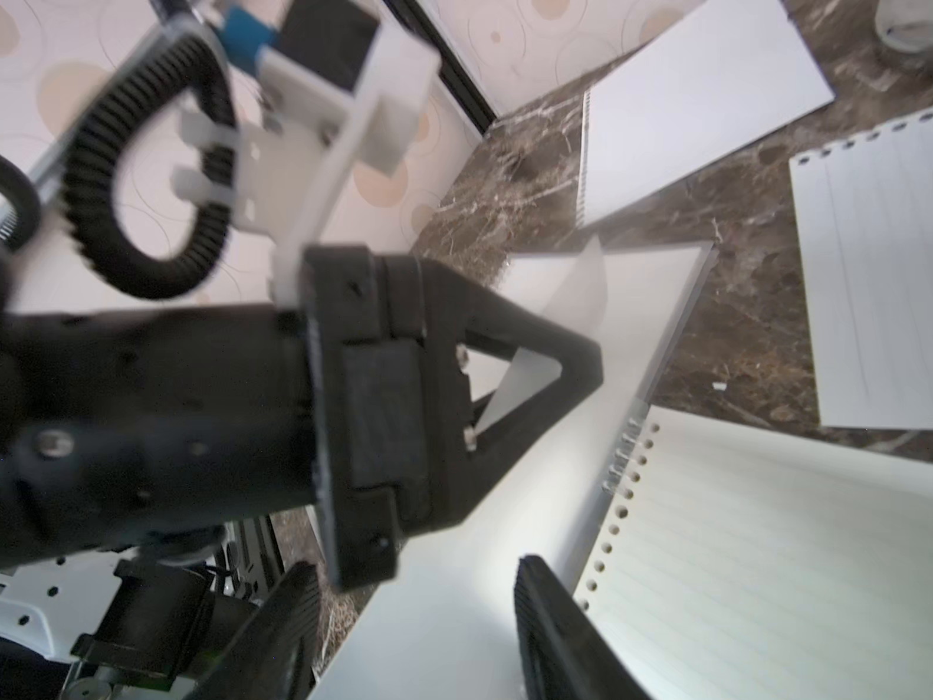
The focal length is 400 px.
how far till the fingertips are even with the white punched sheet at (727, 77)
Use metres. Approx. 0.339 m
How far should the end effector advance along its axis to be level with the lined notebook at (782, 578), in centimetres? Approx. 4.2 cm
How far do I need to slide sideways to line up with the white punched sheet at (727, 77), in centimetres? Right by 26.2 cm
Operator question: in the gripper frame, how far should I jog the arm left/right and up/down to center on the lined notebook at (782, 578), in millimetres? Right by 145 mm and down by 58 mm
